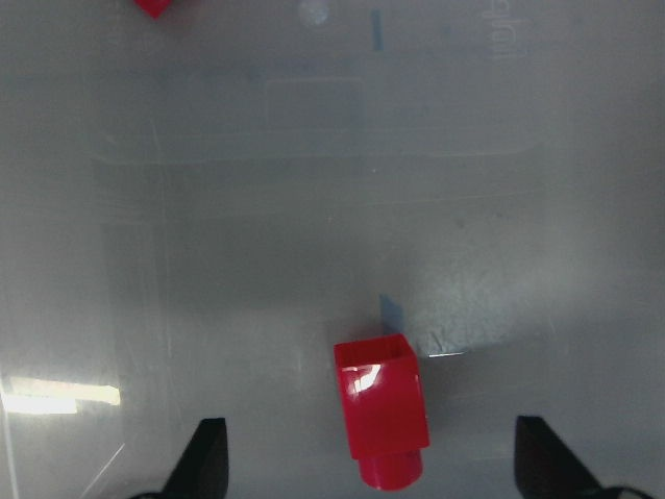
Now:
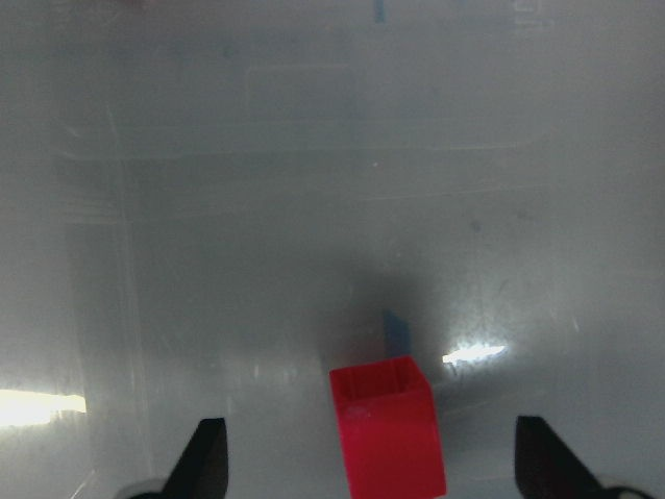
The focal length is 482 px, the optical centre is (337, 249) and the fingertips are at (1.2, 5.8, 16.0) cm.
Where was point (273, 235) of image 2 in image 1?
[285, 232]
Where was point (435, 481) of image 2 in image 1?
[419, 434]
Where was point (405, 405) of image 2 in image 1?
[394, 369]
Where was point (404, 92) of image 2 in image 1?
[400, 109]
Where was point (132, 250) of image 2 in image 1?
[161, 246]
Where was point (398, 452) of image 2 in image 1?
[389, 408]
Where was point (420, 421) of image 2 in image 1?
[407, 382]
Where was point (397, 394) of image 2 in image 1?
[387, 360]
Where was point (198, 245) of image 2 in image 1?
[219, 241]
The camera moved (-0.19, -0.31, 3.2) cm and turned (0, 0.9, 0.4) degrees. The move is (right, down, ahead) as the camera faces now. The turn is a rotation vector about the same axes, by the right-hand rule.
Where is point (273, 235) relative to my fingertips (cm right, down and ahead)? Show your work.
Same point in image 1: (285, 232)
Lens distortion: small
With the camera's turn undone = (285, 232) rotated by (0, -0.9, -0.4) degrees = (277, 232)
Shift in x = 277 - 273 = 4 px, too small to triangulate
Depth ≈ 18.0 cm
Right of the camera = (x - centre x) * depth / focal length = (273 - 337) * 18.0 / 482 = -2.4 cm
Down from the camera = (y - centre y) * depth / focal length = (235 - 249) * 18.0 / 482 = -0.5 cm
Offset = (right, down, depth) - fingertips = (-2.4, -0.5, 18.0) - (1.2, 5.8, 16.0) = (-3.6, -6.3, 2.0) cm
Between the fingers? no
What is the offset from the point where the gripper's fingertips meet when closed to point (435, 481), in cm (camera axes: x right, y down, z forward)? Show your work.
Same point in image 1: (419, 434)
Lens distortion: small
With the camera's turn undone = (419, 434) rotated by (0, -0.9, -0.4) degrees = (413, 433)
Shift in y = 433 - 481 = -48 px
Pixels from centre = 433 - 249 = 184 px
Depth = (focal length * move down - pixels from centre * move ahead) / shift = (482 * (-0.31) - 184 * 3.2) / (-48) = (-149.42 - 588.8) / (-48) = -738.22 / (-48) = 15.4 cm
Right of the camera = (x - centre x) * depth / focal length = (435 - 337) * 15.4 / 482 = 3.1 cm
Down from the camera = (y - centre y) * depth / focal length = (481 - 249) * 15.4 / 482 = 7.4 cm
Offset = (right, down, depth) - fingertips = (3.1, 7.4, 15.4) - (1.2, 5.8, 16.0) = (1.9, 1.6, -0.6) cm
Between the fingers? maybe
